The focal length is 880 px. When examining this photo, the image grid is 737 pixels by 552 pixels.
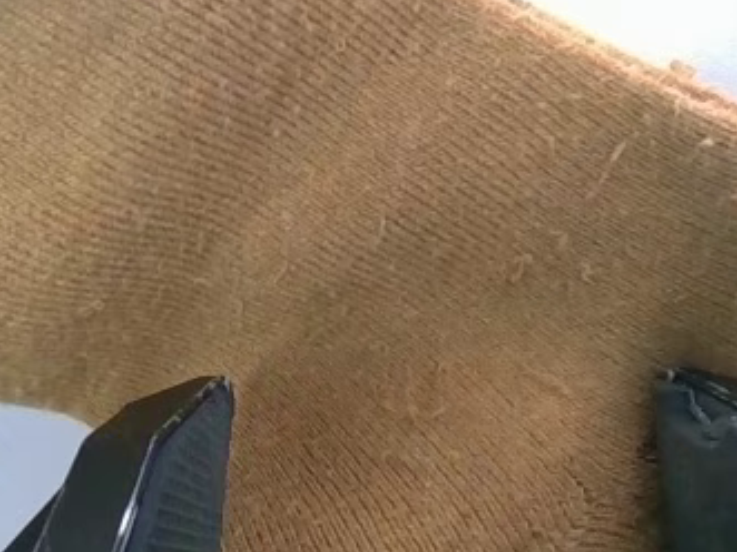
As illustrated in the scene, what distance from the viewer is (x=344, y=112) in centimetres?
9.7

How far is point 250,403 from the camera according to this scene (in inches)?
3.99

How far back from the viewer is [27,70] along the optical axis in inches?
3.89

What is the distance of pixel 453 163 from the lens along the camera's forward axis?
94 mm

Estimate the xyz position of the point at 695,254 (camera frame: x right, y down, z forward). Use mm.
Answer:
(33, -2, 90)

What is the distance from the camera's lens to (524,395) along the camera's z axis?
3.79 inches

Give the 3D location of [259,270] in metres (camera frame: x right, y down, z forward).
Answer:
(-0.012, -0.001, 0.100)

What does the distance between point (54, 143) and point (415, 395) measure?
49 mm

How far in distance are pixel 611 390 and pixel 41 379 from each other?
2.53 inches

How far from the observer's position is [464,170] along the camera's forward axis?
0.306ft

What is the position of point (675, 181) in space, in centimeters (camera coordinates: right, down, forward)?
(3.1, -1.0, 8.9)

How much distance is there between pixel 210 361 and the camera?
0.335 feet

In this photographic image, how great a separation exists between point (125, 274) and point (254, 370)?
0.018 metres

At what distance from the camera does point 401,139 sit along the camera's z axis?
3.75 inches

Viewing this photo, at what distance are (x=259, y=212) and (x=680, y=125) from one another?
46mm

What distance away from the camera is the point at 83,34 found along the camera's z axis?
0.317 ft

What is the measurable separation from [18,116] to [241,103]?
0.026 m

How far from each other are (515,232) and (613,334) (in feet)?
0.050
